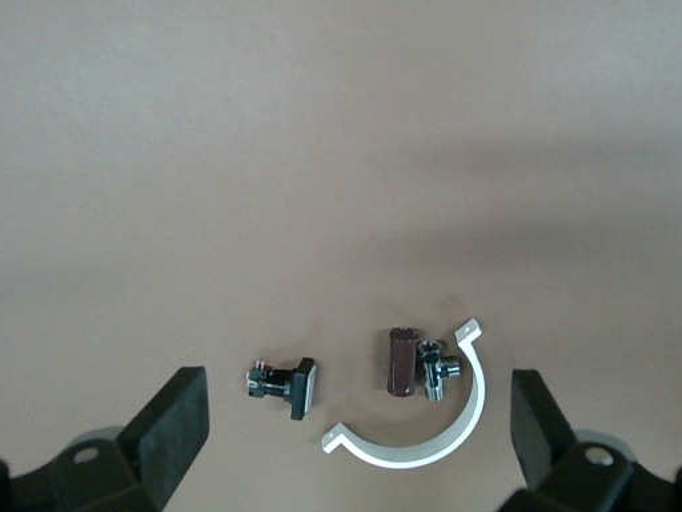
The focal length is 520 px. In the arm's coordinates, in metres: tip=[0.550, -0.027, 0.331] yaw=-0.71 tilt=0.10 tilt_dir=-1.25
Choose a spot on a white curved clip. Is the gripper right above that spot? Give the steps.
White curved clip: at (416, 456)
Where the gripper would land: (352, 221)
Error right in the picture ≈ 0.058 m
Error up in the picture ≈ -0.248 m
Picture right, in the arm's axes = (cos(yaw), sin(yaw)) = (cos(-0.71), sin(-0.71)) = (0.758, -0.652)
Picture up, in the arm's axes = (-sin(yaw), cos(yaw)) = (0.652, 0.758)
Move = error right × picture right + error up × picture up = 0.058 × (0.758, -0.652) + (-0.248) × (0.652, 0.758) = (-0.118, -0.226) m
New position = tip + move = (0.550, -0.027) + (-0.118, -0.226) = (0.432, -0.253) m
Length of the move = √((-0.118)² + (-0.226)²) = 0.255 m
Lined up (within 0.02 m)? 0.255 ≥ 0.02, so no
